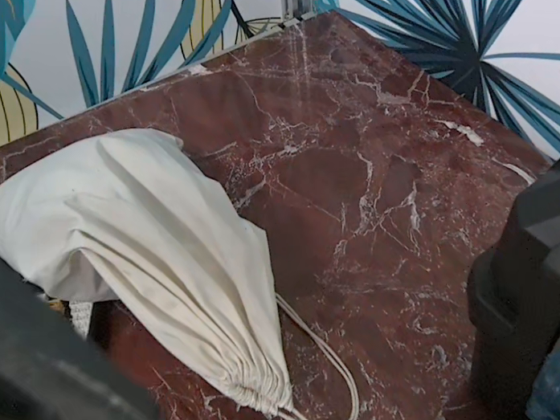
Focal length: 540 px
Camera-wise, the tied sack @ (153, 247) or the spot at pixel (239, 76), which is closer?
tied sack @ (153, 247)
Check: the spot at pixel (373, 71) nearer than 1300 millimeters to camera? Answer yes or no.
Yes.
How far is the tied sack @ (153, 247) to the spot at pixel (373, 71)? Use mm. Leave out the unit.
375
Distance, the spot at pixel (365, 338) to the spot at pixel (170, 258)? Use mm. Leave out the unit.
157
